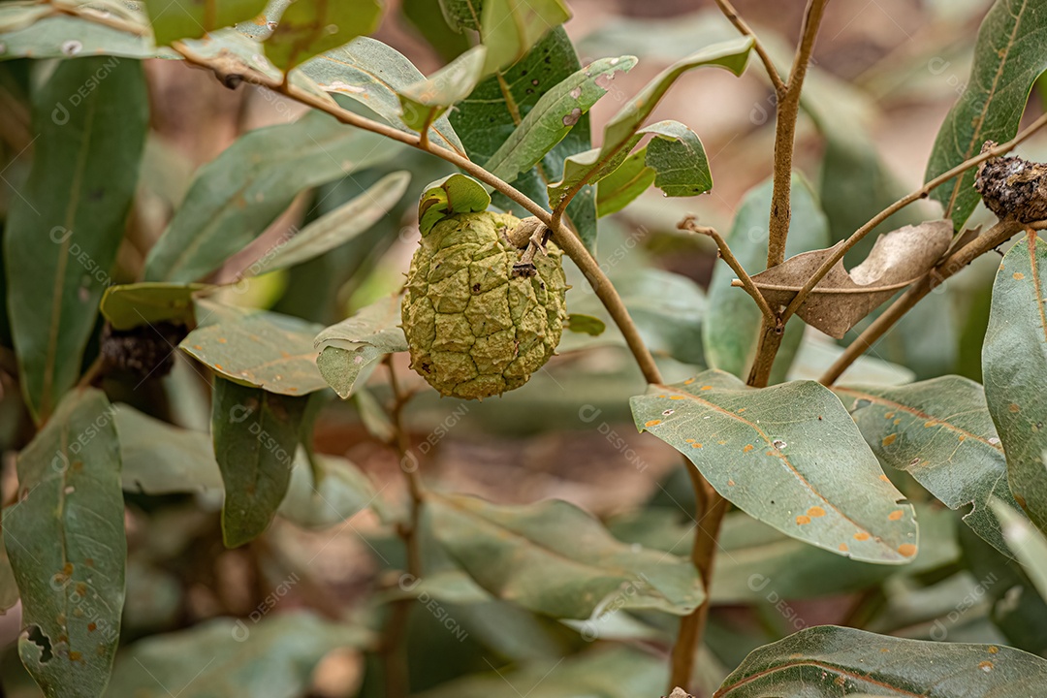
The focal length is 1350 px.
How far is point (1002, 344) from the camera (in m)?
0.36
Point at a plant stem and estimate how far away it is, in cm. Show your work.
Location: (924, 290)
Edges: (819, 380), (1045, 223)
Apparent size = √((1045 − 819)² + (380 − 223)²) = 275 px
True size ≈ 8.2 cm
Distance = focal length × true size / apparent size = 1350 × 8.2 / 275 = 40.3 cm
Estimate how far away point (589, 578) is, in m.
0.46
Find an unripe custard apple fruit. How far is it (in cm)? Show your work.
Location: (482, 307)
Edges: (480, 211), (482, 397)
Apparent size = √((482 − 480)² + (397 − 211)²) = 186 px
True size ≈ 5.2 cm
Distance = focal length × true size / apparent size = 1350 × 5.2 / 186 = 37.7 cm
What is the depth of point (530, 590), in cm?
46.5
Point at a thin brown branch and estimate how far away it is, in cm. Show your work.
Location: (731, 264)
Edges: (689, 215), (777, 323)
Apparent size = √((777 − 689)² + (323 − 215)²) = 139 px
True size ≈ 3.8 cm
Distance = focal length × true size / apparent size = 1350 × 3.8 / 139 = 36.9 cm
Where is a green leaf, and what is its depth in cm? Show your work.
Location: (70, 218)
Edges: (33, 412), (102, 61)
Apparent size = √((102 − 33)² + (412 − 61)²) = 358 px
True size ≈ 13.5 cm
Distance = focal length × true size / apparent size = 1350 × 13.5 / 358 = 50.9 cm
